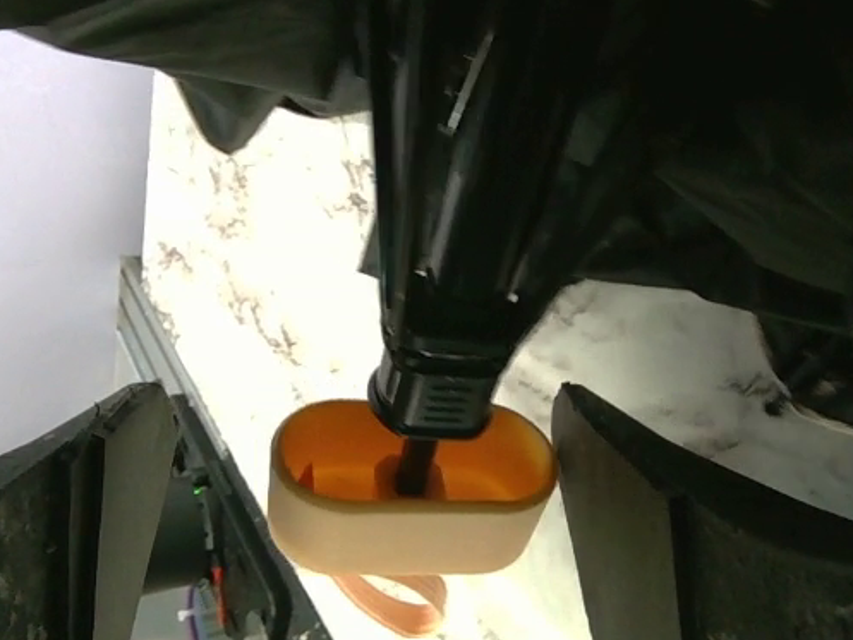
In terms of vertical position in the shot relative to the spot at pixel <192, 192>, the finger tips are further down.
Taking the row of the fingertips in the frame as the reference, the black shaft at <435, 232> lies above it.
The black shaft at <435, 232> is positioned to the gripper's right.
